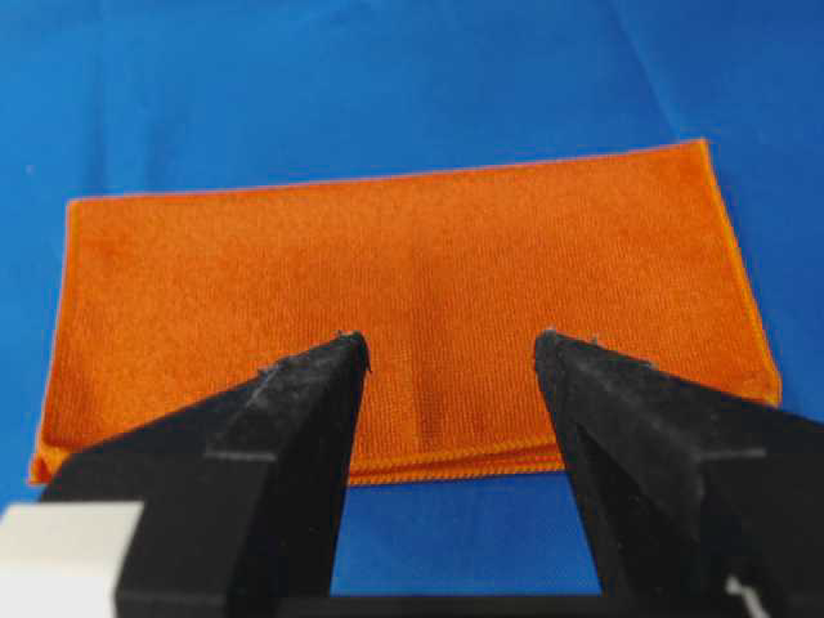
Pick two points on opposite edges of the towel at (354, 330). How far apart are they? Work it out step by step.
Actual size ≈ 28.9 cm
Edges: (52, 359), (751, 294)
Apparent size = √((751 − 52)² + (359 − 294)²) = 702 px
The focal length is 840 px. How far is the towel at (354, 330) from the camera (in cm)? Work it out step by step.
Distance from the camera = focal length × actual size ÷ apparent size = 840 × 28.9 ÷ 702 = 34.6 cm
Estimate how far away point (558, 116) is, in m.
0.416
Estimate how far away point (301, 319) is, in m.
0.345
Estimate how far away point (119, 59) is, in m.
0.450
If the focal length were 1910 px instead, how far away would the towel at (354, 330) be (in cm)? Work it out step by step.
Distance from the camera = focal length × actual size ÷ apparent size = 1910 × 28.9 ÷ 702 = 78.6 cm
